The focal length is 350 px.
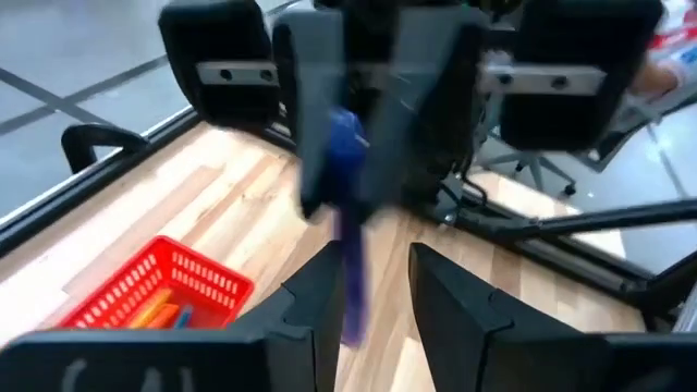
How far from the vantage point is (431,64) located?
0.376 feet

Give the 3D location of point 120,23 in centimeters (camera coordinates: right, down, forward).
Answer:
(-154.7, -118.0, 234.4)

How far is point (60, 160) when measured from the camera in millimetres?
1466

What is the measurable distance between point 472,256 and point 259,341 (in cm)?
50.5

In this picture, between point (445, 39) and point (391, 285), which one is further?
point (391, 285)

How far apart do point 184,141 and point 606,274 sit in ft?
2.146

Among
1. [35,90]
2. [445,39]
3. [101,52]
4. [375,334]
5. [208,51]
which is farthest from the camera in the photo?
[101,52]

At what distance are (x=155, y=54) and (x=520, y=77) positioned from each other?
8.380 feet

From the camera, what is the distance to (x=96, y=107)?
5.706 ft

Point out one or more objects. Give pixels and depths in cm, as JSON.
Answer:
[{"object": "blurred purple marker", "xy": [349, 207], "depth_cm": 9.5}]

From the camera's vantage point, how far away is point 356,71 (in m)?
0.150

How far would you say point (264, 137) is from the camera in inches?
22.47

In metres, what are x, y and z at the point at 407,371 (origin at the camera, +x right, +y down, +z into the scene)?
(0.060, 0.181, 0.368)

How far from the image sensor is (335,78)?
119 millimetres

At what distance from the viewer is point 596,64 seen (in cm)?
12.9

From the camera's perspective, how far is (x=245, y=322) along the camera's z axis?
0.058 m

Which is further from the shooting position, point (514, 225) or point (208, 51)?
point (514, 225)

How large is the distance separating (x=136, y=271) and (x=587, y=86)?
0.370 meters
